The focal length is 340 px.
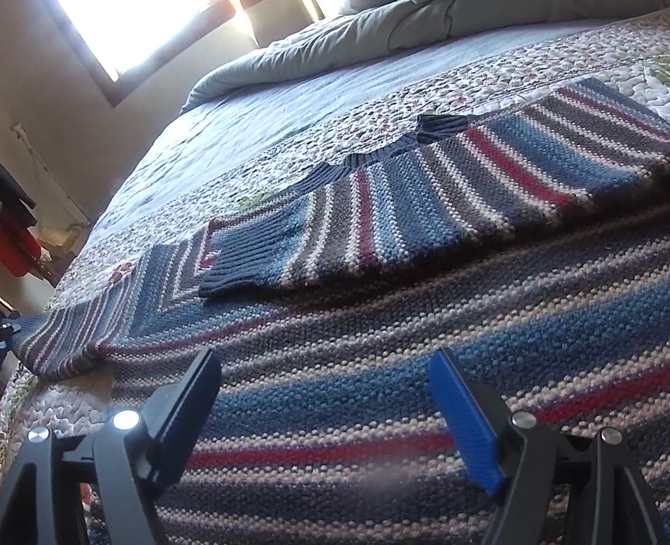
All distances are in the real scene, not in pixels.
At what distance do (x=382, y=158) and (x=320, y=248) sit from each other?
13.7cm

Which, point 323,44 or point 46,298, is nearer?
point 323,44

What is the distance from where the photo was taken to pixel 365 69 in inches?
23.64

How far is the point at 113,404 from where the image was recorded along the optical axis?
0.210 metres

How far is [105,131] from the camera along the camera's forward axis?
164.5cm

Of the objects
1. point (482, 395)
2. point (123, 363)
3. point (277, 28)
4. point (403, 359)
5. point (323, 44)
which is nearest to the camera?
point (482, 395)

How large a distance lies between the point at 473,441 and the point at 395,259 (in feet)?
0.379

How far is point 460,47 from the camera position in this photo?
0.456m

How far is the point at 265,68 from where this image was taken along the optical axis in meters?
0.813

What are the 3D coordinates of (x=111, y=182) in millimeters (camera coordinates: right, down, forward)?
(-1546, -620, 1894)

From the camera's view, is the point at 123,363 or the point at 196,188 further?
the point at 196,188

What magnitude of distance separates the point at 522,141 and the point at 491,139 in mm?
28

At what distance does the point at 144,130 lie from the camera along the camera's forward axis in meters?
1.683

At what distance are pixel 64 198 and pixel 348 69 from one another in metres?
2.398

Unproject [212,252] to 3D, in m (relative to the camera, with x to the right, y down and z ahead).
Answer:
(-0.120, -0.020, 0.312)

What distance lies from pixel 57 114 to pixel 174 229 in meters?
2.150

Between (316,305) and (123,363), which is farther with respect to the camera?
(123,363)

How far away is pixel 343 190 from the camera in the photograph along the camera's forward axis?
0.267 meters

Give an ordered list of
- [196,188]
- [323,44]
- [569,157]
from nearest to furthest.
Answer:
1. [569,157]
2. [196,188]
3. [323,44]

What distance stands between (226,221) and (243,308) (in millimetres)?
151

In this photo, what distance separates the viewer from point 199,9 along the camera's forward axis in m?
1.250

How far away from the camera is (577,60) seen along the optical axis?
25.8cm

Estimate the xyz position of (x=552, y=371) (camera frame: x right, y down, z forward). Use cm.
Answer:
(8.4, 3.8, 10.5)
